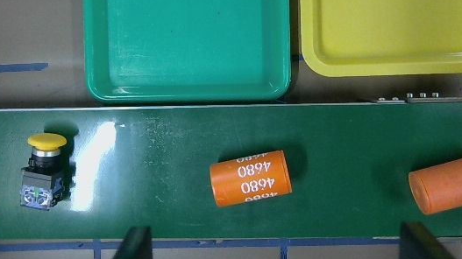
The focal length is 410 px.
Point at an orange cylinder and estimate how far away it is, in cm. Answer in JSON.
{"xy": [255, 178], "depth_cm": 43.2}
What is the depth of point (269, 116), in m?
0.46
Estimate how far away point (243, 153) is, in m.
0.46
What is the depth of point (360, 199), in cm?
45.4
